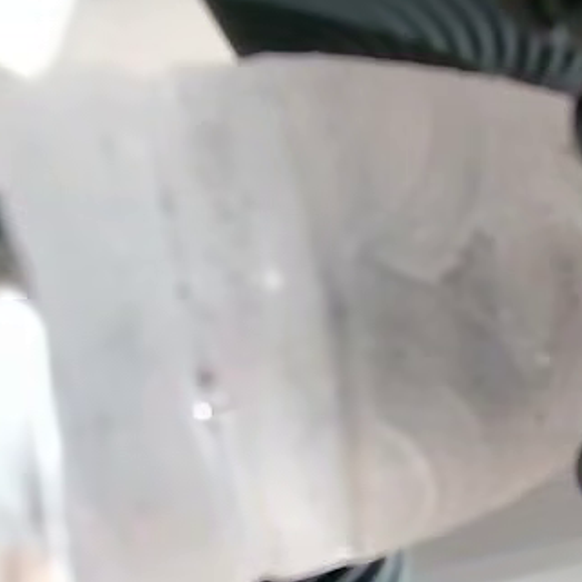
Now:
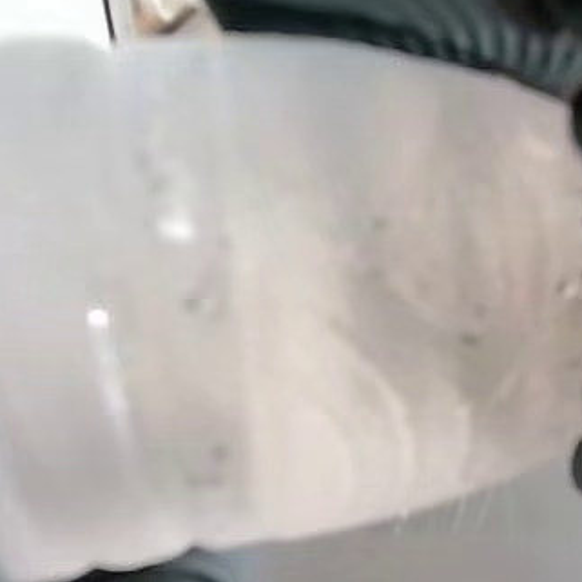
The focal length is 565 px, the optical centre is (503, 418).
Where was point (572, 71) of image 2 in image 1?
on the gripper
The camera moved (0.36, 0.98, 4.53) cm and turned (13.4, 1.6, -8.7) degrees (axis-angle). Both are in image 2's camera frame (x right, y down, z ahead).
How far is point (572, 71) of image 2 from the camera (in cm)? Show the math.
In image 1: it moves with the camera, so can't triangulate
Depth by eye ≈ 13.5 cm
